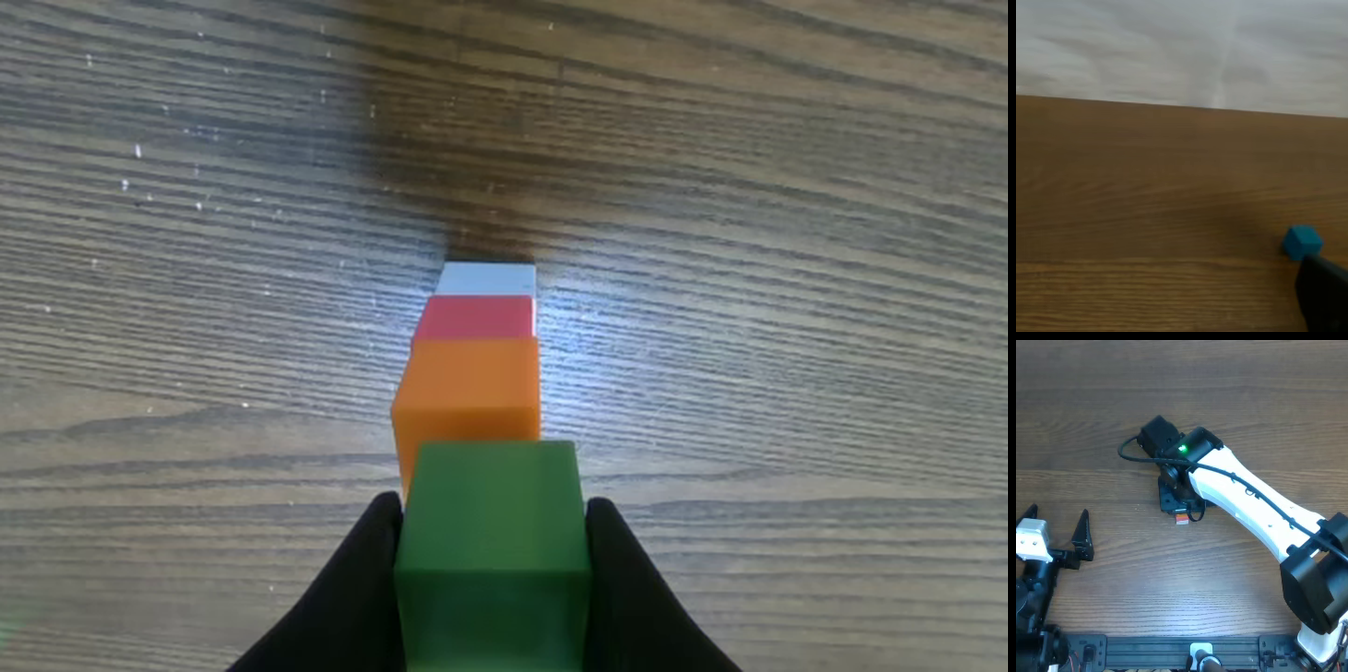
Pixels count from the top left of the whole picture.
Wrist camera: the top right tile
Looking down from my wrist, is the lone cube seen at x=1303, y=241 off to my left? no
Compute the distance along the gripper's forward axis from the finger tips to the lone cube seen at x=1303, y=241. 19.8 cm ahead.
